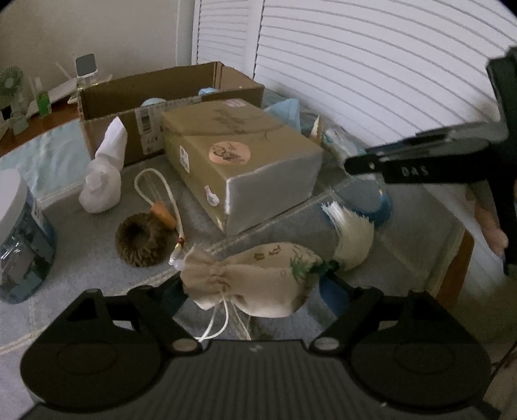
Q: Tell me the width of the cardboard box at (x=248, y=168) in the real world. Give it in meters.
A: About 0.108 meters
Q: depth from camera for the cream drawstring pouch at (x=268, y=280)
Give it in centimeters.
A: About 12.6 centimeters
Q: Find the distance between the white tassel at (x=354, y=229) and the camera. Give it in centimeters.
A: About 19.8 centimeters
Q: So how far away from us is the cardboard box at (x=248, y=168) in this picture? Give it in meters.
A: About 0.157 meters
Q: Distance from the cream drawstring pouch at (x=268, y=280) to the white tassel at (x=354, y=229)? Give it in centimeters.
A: About 10.9 centimeters
